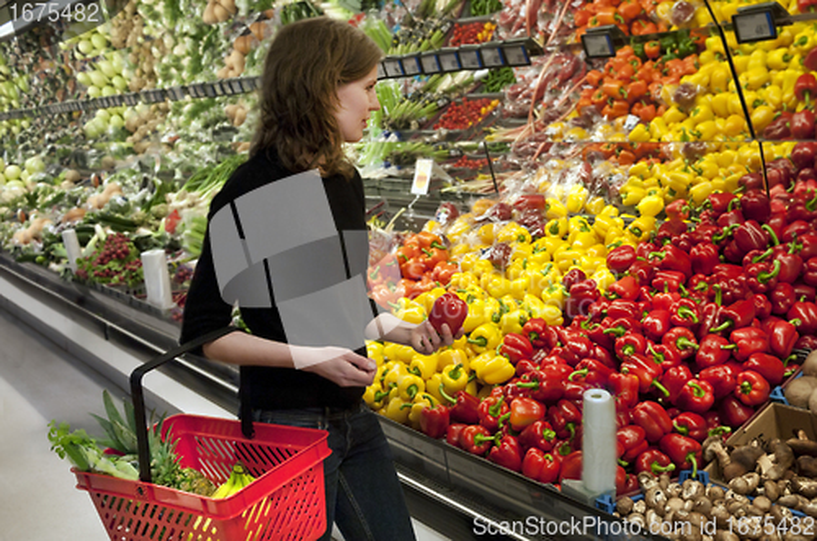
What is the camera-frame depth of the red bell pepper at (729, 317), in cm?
242.4
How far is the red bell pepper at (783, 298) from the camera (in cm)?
253.7
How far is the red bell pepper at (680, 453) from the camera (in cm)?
205.3
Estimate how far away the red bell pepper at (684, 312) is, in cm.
245.7
